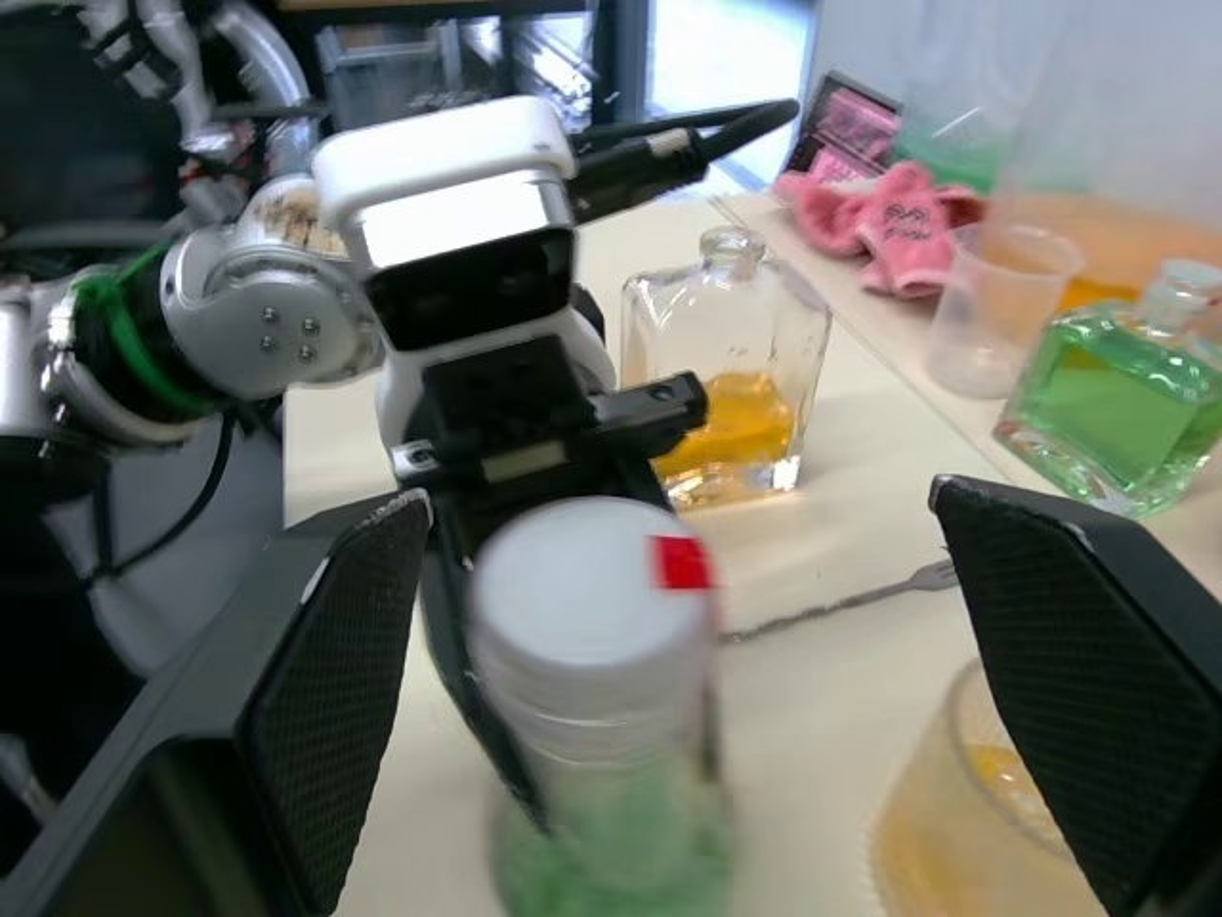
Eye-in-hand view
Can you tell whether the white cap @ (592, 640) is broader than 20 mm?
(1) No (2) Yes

2

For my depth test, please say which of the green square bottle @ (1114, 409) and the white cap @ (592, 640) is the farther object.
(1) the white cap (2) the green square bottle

2

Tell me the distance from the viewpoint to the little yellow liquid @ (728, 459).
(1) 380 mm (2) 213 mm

1

